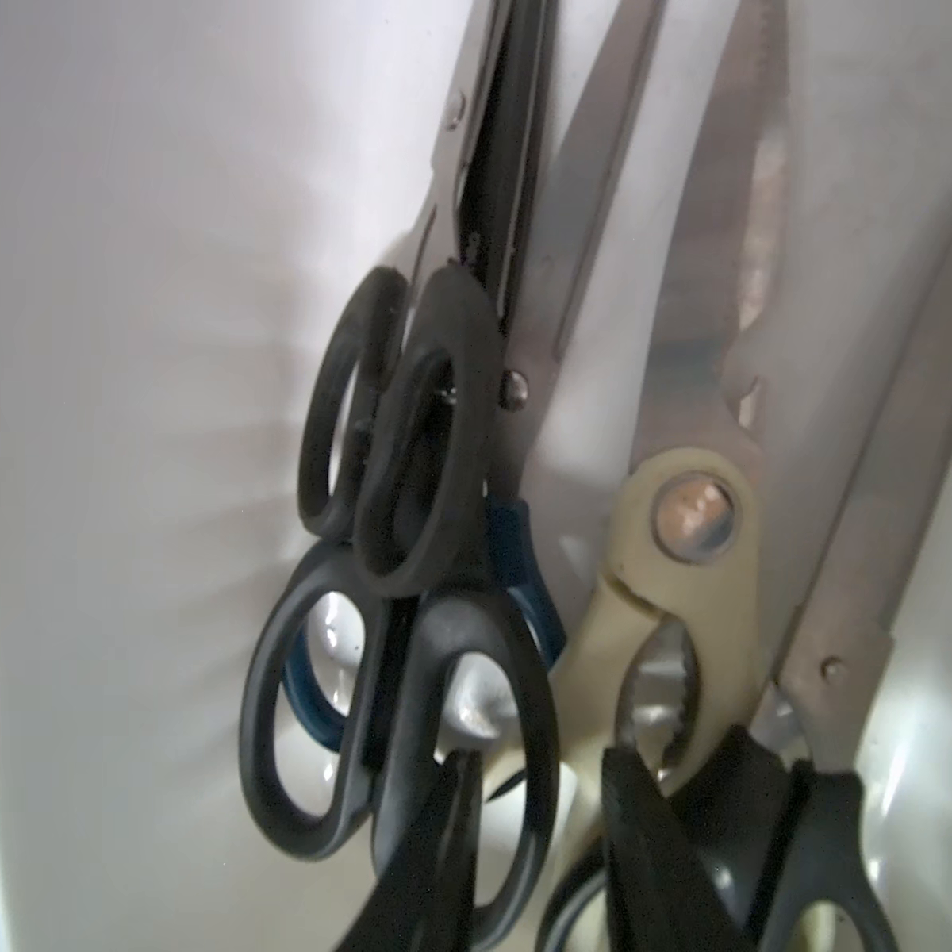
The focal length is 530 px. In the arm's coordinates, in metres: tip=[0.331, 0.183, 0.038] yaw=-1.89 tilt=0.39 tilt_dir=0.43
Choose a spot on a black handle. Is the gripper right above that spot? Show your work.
Black handle: pixel (407, 710)
Spot straight below the gripper: (536, 774)
Offset right in the image ≈ -0.026 m
Offset up in the image ≈ 0.006 m
Image right, in the arm's axes = (cos(yaw), sin(yaw)) = (cos(-1.89), sin(-1.89)) = (-0.314, -0.949)
Image up, in the arm's axes = (-sin(yaw), cos(yaw)) = (0.949, -0.314)
Move = offset right * image right + offset up * image up = -0.026 * (-0.314, -0.949) + 0.006 * (0.949, -0.314) = (0.014, 0.023) m
Target = tip + move = (0.331, 0.183) + (0.014, 0.023) = (0.345, 0.206) m
Length of the move = sqrt(0.014^2 + 0.023^2) = 0.027 m
Lined up (within 0.02 m)? 0.027 >= 0.02, so no
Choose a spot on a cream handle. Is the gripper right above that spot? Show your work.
Cream handle: pixel (722, 612)
Spot straight below the gripper: (536, 774)
Offset right in the image ≈ 0.031 m
Offset up in the image ≈ 0.027 m
Image right, in the arm's axes = (cos(yaw), sin(yaw)) = (cos(-1.89), sin(-1.89)) = (-0.314, -0.949)
Image up, in the arm's axes = (-sin(yaw), cos(yaw)) = (0.949, -0.314)
Move = offset right * image right + offset up * image up = 0.031 * (-0.314, -0.949) + 0.027 * (0.949, -0.314) = (0.016, -0.038) m
Target = tip + move = (0.331, 0.183) + (0.016, -0.038) = (0.347, 0.145) m
Length of the move = sqrt(0.016^2 + (-0.038)^2) = 0.041 m
Lined up (within 0.02 m)? 0.041 >= 0.02, so no
